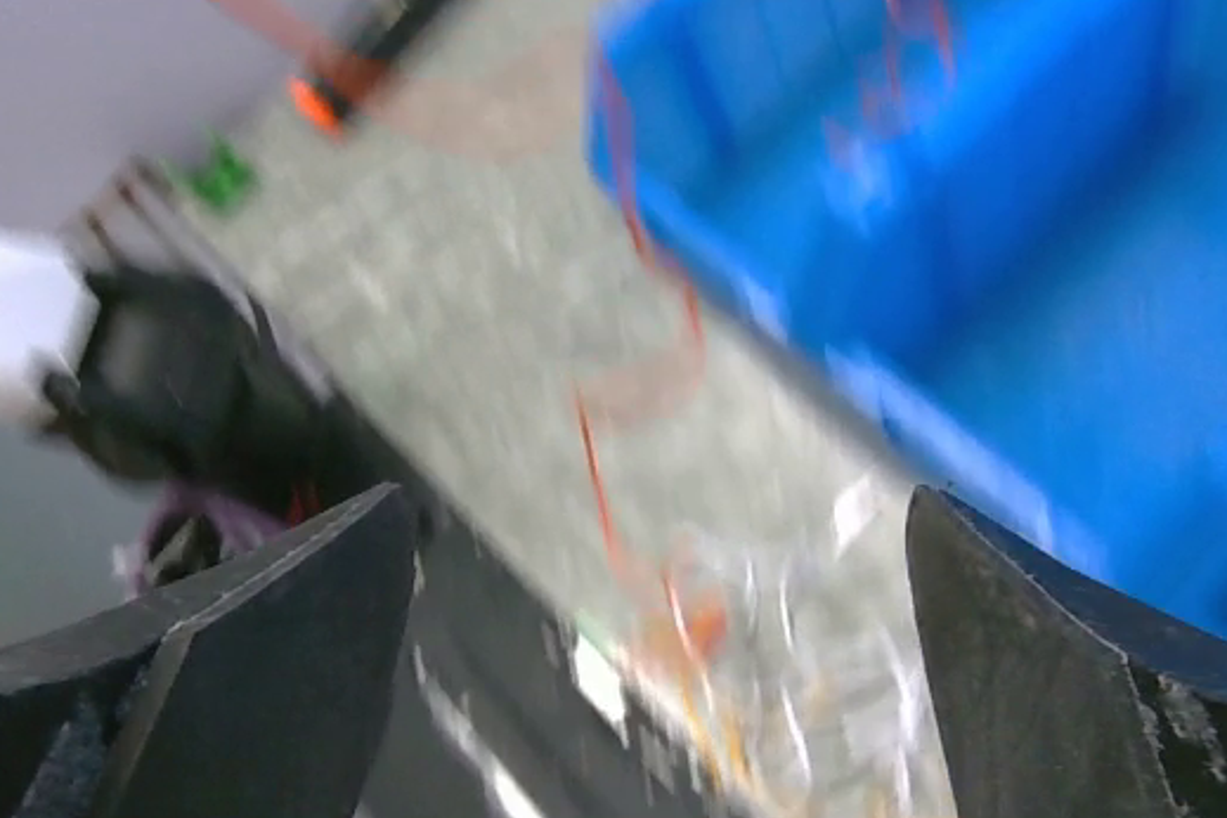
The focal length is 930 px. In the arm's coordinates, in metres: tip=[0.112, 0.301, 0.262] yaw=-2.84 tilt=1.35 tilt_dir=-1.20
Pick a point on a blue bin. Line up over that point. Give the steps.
Blue bin: at (1100, 282)
Spot straight below the gripper: (893, 714)
Offset right in the image ≈ 0.107 m
Offset up in the image ≈ 0.175 m
Image right, in the arm's axes = (cos(yaw), sin(yaw)) = (cos(-2.84), sin(-2.84)) = (-0.955, -0.297)
Image up, in the arm's axes = (-sin(yaw), cos(yaw)) = (0.297, -0.955)
Move = offset right × image right + offset up × image up = 0.107 × (-0.955, -0.297) + 0.175 × (0.297, -0.955) = (-0.050, -0.199) m
Goal = tip + move = (0.112, 0.301) + (-0.050, -0.199) = (0.062, 0.102) m
Length of the move = √((-0.050)² + (-0.199)²) = 0.205 m
Already lined up (within 0.02 m)? 0.205 ≥ 0.02, so no
